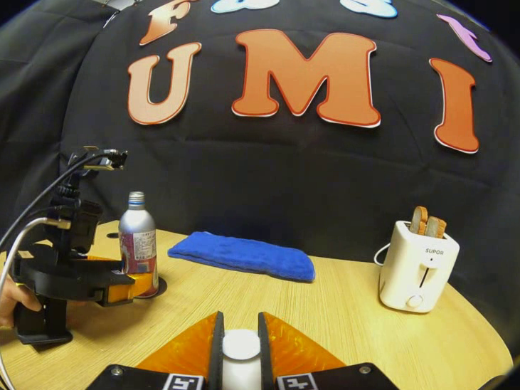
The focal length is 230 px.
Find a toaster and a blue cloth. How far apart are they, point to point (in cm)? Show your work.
Toaster: at (417, 275), depth ≈ 28.7 cm
Blue cloth: at (243, 257), depth ≈ 53.3 cm
Difference in the image plane ≈ 29.5 cm
Depth difference = 53.3 - 28.7 = 24.6 cm
Distance = sqrt(difference in the image plane^2 + depth difference^2) = sqrt(29.5^2 + 24.6^2) = 38.4 cm
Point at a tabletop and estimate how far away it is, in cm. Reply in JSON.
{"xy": [349, 310], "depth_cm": 35.0}
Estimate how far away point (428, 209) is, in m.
0.427
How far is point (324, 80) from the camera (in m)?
0.432
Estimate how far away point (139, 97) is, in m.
0.611
